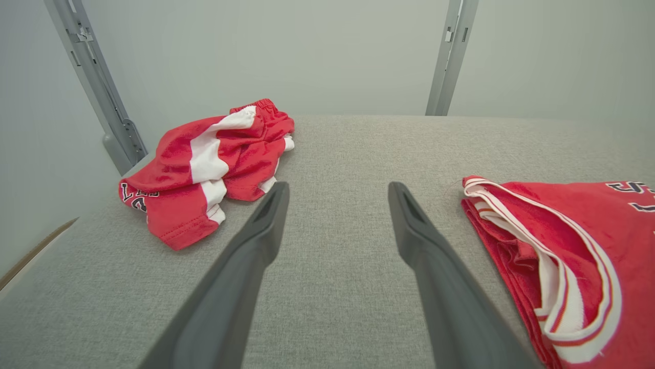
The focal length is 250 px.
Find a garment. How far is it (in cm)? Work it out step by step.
Position in the image: (215, 162)
Edges: (182, 125), (235, 198)
Apparent size = √((235 - 182)² + (198 - 125)²) = 90 px
Real size ≈ 9.8 cm
Distance from the camera = focal length × real size / apparent size = 250 × 9.8 / 90 = 27.2 cm
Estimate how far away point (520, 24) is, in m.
0.647
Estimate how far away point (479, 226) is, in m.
0.238
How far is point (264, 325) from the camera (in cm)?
18.1
